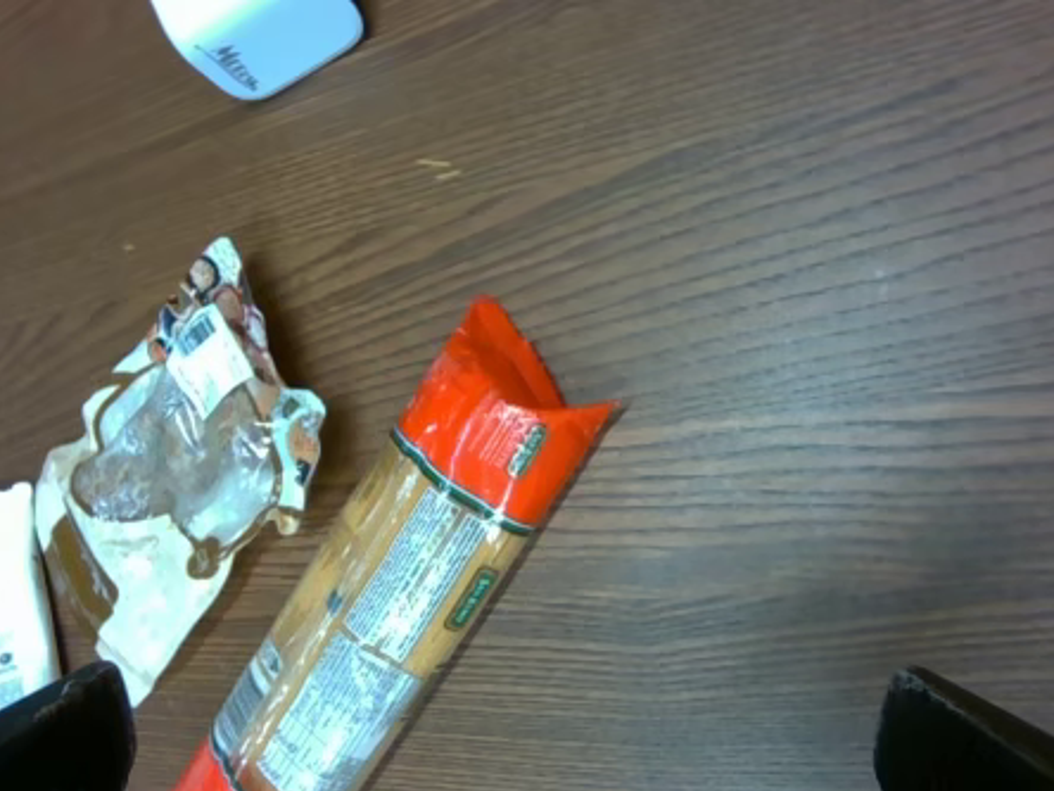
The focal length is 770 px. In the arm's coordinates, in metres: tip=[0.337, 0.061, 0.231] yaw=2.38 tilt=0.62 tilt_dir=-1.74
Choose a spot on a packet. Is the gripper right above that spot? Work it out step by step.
Packet: pixel (188, 464)
Spot straight below the gripper: (720, 547)
Gap right in the picture: about -0.264 m
Gap up in the picture: about 0.035 m
Picture right, in the arm's axes = (cos(yaw), sin(yaw)) = (cos(2.38), sin(2.38)) = (-0.724, 0.690)
Picture up, in the arm's axes = (-sin(yaw), cos(yaw)) = (-0.690, -0.724)
Move = gap right * picture right + gap up * picture up = -0.264 * (-0.724, 0.690) + 0.035 * (-0.690, -0.724) = (0.167, -0.207) m
New position = tip + move = (0.337, 0.061) + (0.167, -0.207) = (0.504, -0.146) m
Length of the move = sqrt(0.167^2 + (-0.207)^2) = 0.266 m
Lined up (within 0.02 m)? 0.266 >= 0.02, so no
